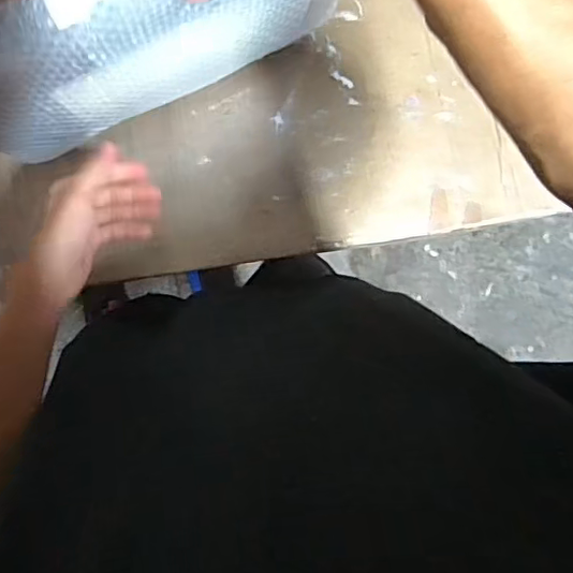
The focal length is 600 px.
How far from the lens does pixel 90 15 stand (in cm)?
28.8

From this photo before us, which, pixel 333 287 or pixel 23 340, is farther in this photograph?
pixel 333 287

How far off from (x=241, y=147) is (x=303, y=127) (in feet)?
0.217

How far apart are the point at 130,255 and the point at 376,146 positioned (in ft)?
0.898

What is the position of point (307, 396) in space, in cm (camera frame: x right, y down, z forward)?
(0.9, 6.1, 37.6)

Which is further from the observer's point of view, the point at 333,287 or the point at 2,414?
the point at 333,287

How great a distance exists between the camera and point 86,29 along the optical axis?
0.303 m

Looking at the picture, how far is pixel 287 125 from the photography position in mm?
603

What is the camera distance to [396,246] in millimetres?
1451

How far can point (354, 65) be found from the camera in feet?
1.988

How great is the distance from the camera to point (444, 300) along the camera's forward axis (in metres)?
1.488

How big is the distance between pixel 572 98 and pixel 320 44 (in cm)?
37.1

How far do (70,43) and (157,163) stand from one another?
28.5 centimetres

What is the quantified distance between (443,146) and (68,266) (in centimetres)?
38.7

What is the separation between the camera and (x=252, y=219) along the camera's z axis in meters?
0.614

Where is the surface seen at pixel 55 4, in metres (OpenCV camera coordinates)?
(-0.117, -0.143, 0.272)

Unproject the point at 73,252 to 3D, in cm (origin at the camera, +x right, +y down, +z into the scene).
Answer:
(-16.4, -2.6, 44.3)

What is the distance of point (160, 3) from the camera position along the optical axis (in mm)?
324

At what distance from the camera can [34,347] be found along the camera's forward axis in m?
0.419

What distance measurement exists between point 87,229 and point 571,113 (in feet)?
1.079
